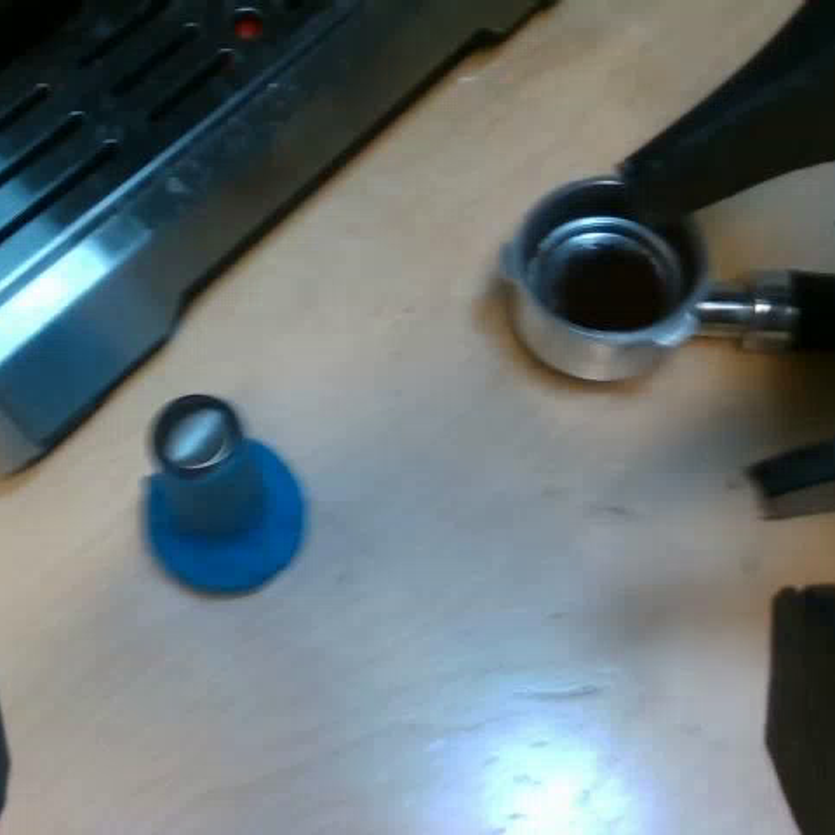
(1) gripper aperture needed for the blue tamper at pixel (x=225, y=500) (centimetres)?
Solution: 4.7 cm.
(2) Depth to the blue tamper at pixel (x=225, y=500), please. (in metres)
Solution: 0.286 m.
